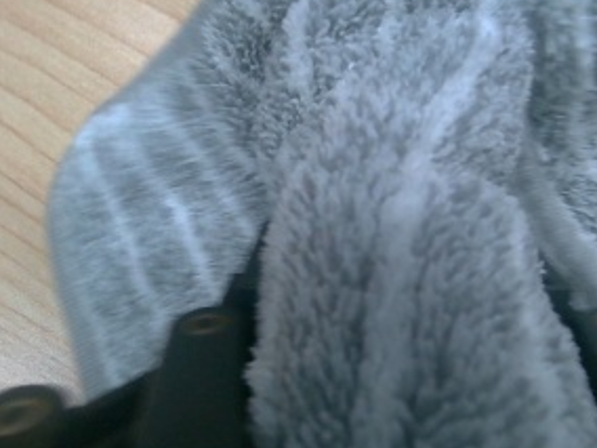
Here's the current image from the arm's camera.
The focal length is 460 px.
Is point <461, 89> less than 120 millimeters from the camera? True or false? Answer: true
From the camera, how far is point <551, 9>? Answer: 89 millimeters
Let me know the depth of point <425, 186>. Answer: 73 millimeters
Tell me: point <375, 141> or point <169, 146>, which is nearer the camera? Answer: point <375, 141>
